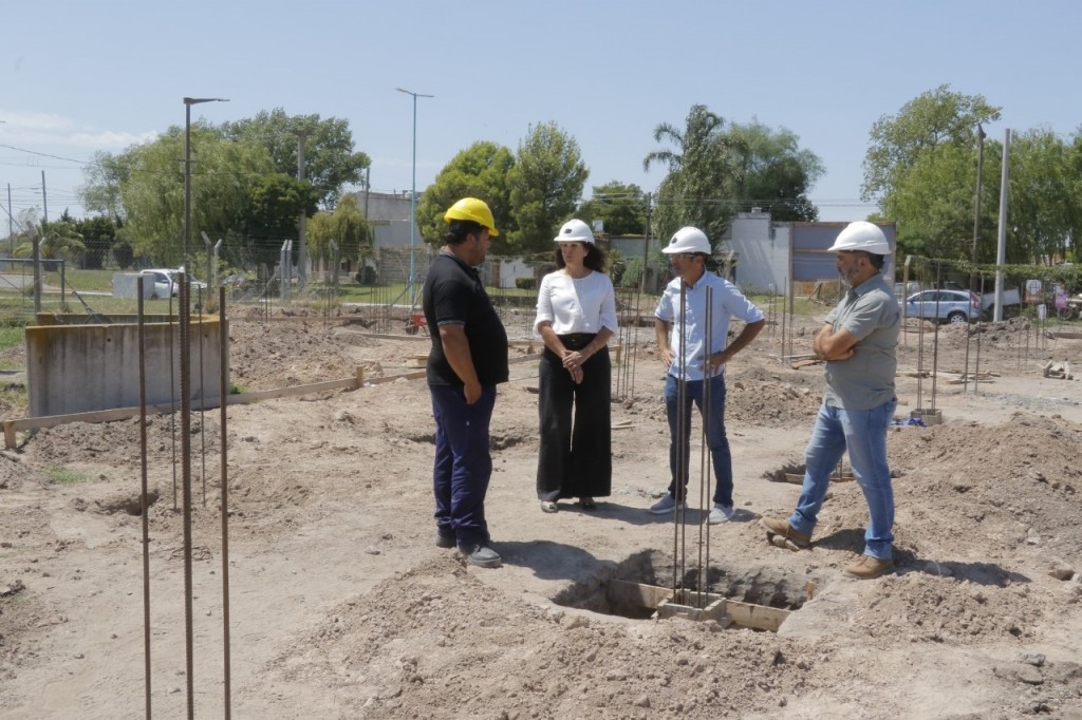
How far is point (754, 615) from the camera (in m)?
5.117
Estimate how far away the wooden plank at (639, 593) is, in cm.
548.0
